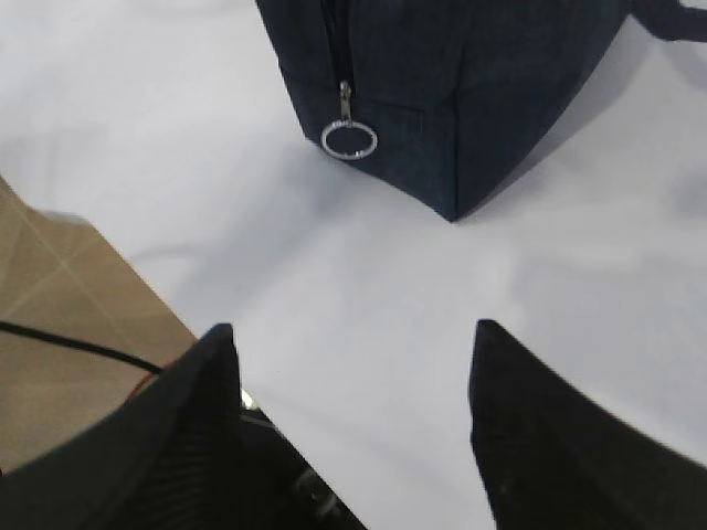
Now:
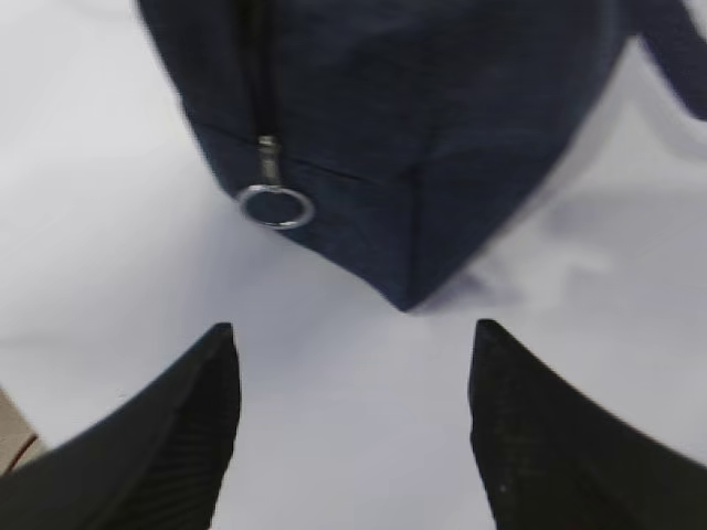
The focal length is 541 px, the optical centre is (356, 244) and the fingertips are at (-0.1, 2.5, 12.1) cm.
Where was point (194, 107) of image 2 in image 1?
[288, 66]
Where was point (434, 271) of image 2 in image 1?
[473, 184]
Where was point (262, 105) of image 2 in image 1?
[340, 57]
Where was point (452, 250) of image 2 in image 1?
[486, 166]
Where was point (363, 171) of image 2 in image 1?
[411, 101]
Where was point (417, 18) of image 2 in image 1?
out of view
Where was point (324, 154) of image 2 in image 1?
[384, 91]
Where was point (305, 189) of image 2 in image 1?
[371, 122]
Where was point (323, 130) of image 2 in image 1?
[380, 71]
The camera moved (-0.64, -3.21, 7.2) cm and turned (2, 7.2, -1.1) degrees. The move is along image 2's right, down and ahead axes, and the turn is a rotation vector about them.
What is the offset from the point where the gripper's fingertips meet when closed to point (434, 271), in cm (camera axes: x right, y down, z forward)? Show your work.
In image 1: (473, 184)
Lens distortion: small
Without the rotation = (473, 184) rotated by (-2, -7.2, 1.1) degrees = (404, 206)
Shift in y = 206 - 271 = -65 px
Pixels from centre = 206 - 244 = -38 px
Depth = (focal length * move down - pixels from centre * move ahead) / shift = (541 * (-3.21) - (-38) * 7.2) / (-65) = (-1736.61 - (-273.6)) / (-65) = -1463.01 / (-65) = 22.5 cm
Right of the camera = (x - centre x) * depth / focal length = (434 - 356) * 22.5 / 541 = 3.2 cm
Down from the camera = (y - centre y) * depth / focal length = (271 - 244) * 22.5 / 541 = 1.1 cm
Offset = (right, down, depth) - fingertips = (3.2, 1.1, 22.5) - (-0.1, 2.5, 12.1) = (3.3, -1.4, 10.4) cm
Would closing now pinch that exact spot? no
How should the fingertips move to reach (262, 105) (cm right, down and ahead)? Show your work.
In image 1: (340, 57)
Lens distortion: small
Without the rotation = (340, 57) rotated by (-2, -7.2, 1.1) degrees = (275, 75)
Shift in y = 75 - 105 = -30 px
Pixels from centre = 75 - 244 = -169 px
Depth = (focal length * move down - pixels from centre * move ahead) / shift = (541 * (-3.21) - (-169) * 7.2) / (-30) = (-1736.61 - (-1216.8)) / (-30) = -519.81 / (-30) = 17.3 cm
Right of the camera = (x - centre x) * depth / focal length = (262 - 356) * 17.3 / 541 = -3.0 cm
Down from the camera = (y - centre y) * depth / focal length = (105 - 244) * 17.3 / 541 = -4.4 cm
Offset = (right, down, depth) - fingertips = (-3.0, -4.4, 17.3) - (-0.1, 2.5, 12.1) = (-2.9, -6.9, 5.2) cm
Would closing now pinch that exact spot? no
